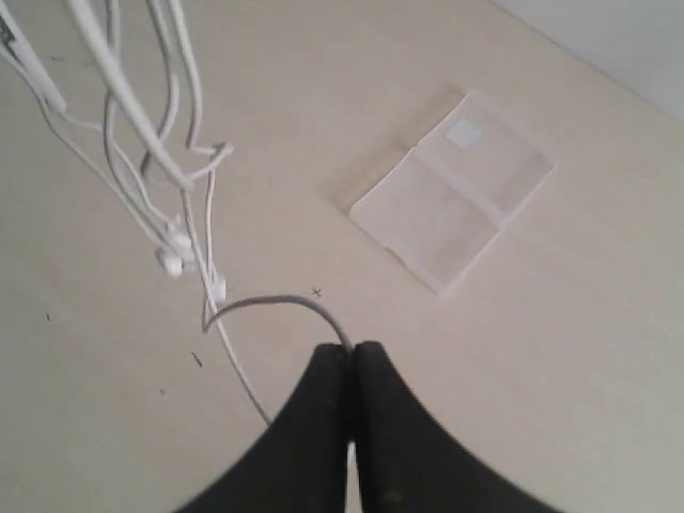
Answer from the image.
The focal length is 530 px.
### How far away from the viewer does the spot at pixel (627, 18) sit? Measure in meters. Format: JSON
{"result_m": 0.500}

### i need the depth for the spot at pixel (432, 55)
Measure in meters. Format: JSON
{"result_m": 0.556}

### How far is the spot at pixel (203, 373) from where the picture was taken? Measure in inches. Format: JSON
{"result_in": 16.0}

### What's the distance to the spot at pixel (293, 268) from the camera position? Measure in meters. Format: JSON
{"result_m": 0.446}

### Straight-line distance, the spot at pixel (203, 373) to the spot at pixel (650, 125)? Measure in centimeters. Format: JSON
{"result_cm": 50.8}

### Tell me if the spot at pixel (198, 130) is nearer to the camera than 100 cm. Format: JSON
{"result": true}

